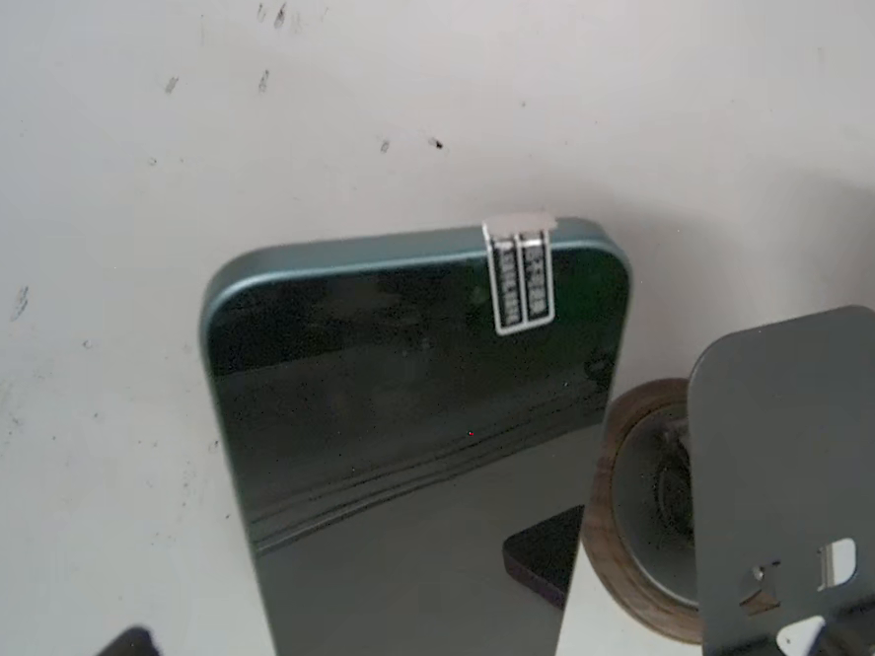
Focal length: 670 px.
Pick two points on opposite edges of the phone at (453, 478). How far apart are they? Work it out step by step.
Real span ≈ 7.0 cm
Endpoints: (239, 506), (594, 461)
Span in the image = √((594 − 239)² + (506 − 461)²) = 358 px
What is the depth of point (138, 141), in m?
0.29
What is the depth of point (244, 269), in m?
0.10
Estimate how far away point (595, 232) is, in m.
0.11
